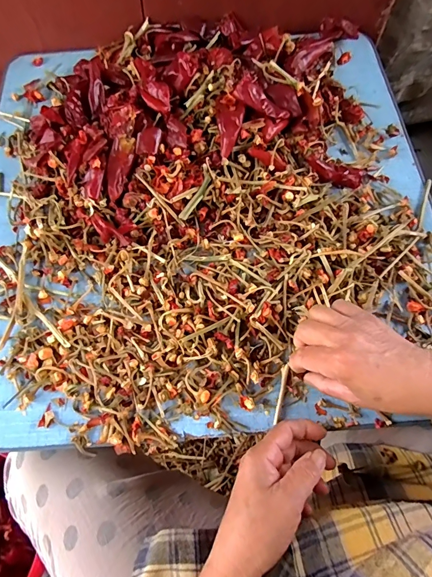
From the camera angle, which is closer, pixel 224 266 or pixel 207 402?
pixel 207 402

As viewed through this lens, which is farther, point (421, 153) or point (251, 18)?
point (421, 153)

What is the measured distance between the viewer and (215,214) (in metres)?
0.417

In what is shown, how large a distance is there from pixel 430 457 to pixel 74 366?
36.7cm

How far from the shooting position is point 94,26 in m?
0.522

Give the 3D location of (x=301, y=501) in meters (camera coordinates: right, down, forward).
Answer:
(0.064, 0.160, 0.267)

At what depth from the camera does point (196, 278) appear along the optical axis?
38.1cm

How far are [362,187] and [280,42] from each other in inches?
9.35

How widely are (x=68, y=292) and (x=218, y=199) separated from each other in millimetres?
204

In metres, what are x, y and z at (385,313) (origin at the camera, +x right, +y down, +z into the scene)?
(0.185, 0.027, 0.387)

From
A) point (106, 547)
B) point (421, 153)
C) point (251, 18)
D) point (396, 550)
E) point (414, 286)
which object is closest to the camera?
point (396, 550)

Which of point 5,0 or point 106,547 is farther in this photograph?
point 5,0

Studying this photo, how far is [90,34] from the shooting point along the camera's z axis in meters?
0.530

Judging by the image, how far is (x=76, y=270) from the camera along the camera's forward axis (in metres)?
0.397

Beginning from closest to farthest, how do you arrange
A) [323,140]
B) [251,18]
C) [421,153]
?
1. [323,140]
2. [251,18]
3. [421,153]

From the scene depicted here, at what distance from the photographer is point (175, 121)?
0.412 metres

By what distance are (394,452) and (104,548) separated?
300 mm

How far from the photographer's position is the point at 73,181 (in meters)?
0.409

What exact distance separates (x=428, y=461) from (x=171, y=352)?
274 millimetres

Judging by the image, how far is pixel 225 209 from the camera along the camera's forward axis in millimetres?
413

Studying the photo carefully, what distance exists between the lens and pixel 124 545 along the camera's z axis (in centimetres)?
33.7

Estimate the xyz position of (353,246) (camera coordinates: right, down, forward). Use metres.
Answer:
(0.156, -0.049, 0.400)

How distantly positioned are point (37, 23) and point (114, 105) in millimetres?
252
